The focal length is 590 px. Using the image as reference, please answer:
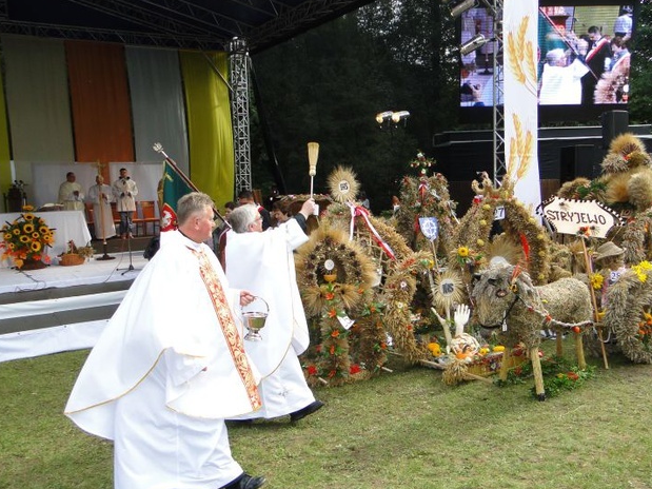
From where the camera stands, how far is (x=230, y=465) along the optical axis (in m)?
3.31

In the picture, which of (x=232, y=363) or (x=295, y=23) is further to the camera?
(x=295, y=23)

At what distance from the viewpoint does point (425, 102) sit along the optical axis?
76.7 ft

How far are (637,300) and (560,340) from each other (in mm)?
775

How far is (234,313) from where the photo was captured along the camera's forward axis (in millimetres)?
3670

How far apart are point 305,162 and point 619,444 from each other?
18229 millimetres

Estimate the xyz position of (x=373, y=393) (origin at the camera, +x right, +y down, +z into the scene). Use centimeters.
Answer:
(41, 130, 516)

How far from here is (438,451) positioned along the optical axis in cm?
394

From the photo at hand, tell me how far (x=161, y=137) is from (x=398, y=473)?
522 inches

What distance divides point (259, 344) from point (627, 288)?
136 inches

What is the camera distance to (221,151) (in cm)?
1558

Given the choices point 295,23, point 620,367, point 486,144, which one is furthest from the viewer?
point 486,144

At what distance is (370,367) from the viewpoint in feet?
18.5

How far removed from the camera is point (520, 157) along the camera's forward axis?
28.1 feet

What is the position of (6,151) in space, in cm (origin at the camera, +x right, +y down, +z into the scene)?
(-731, -213, 1354)

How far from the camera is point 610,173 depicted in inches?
307

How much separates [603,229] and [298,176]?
1638 centimetres

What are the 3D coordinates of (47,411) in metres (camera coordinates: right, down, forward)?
(-2.37, 1.42, 5.01)

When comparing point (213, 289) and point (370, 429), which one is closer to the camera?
point (213, 289)

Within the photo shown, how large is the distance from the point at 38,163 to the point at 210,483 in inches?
511

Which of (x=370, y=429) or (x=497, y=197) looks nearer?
(x=370, y=429)

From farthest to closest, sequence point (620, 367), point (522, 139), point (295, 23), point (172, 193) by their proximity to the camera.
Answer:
point (295, 23) > point (522, 139) > point (172, 193) > point (620, 367)

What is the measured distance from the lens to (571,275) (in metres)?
6.59
